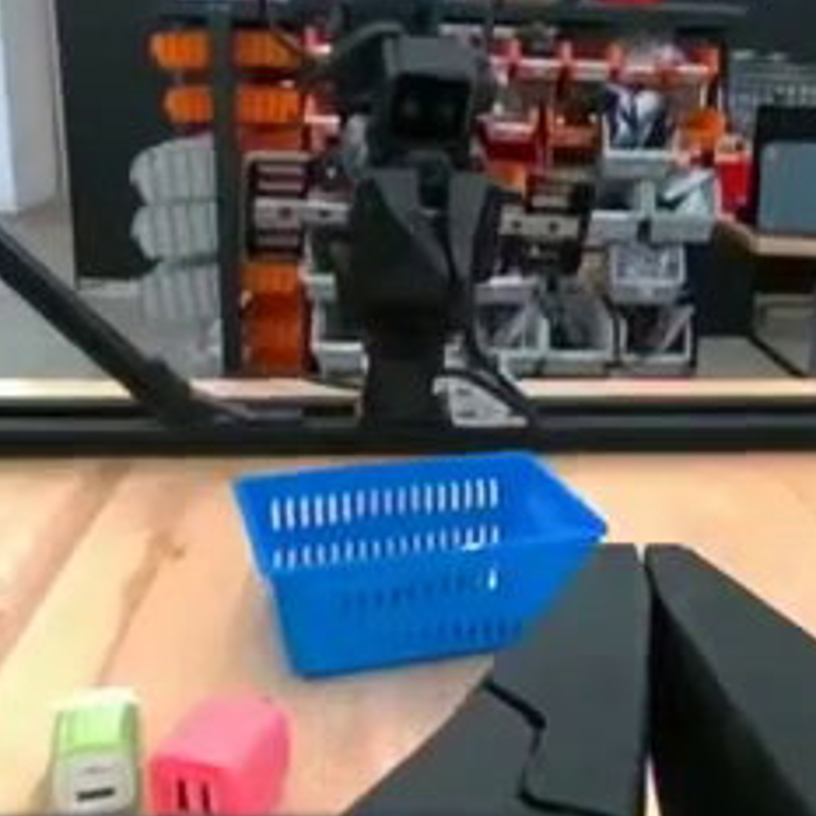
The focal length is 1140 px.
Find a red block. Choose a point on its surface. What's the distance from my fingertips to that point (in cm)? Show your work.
Where the fingertips would meet: at (639, 588), depth ≈ 10.9 cm
Red block: at (222, 758), depth ≈ 37.2 cm
Forward = object depth − fingertip depth = 37.2 − 10.9 = 26.3 cm
Right of the fingertips ≈ -11.1 cm
Down from the fingertips ≈ 10.1 cm
Total distance = √(forward² + right² + down²) = √(26.3² + (-11.1)² + 10.1²) = 30.3 cm
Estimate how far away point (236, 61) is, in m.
2.396
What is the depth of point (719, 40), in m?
2.286
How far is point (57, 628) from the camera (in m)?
0.518
